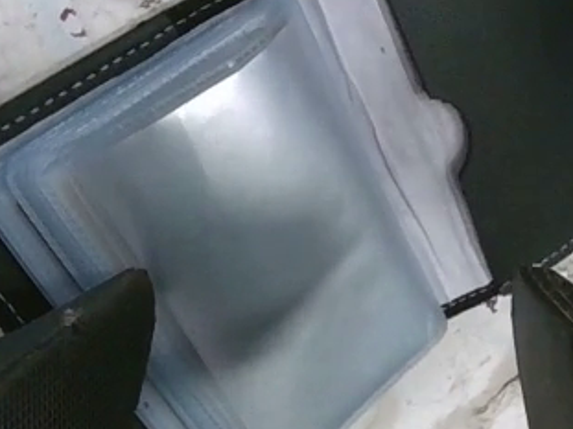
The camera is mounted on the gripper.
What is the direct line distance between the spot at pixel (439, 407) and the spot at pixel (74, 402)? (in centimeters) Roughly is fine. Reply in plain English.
Roughly 14 centimeters.
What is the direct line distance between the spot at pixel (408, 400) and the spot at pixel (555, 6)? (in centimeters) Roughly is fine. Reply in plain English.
Roughly 11 centimeters.
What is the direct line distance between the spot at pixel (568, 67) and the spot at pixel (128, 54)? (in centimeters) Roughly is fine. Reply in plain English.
Roughly 10 centimeters.
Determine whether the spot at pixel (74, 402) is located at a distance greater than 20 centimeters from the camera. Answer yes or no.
No
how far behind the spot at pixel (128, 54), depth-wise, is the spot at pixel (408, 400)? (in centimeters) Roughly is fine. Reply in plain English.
By about 7 centimeters.
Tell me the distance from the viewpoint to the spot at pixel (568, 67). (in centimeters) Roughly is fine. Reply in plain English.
Depth: 19 centimeters.
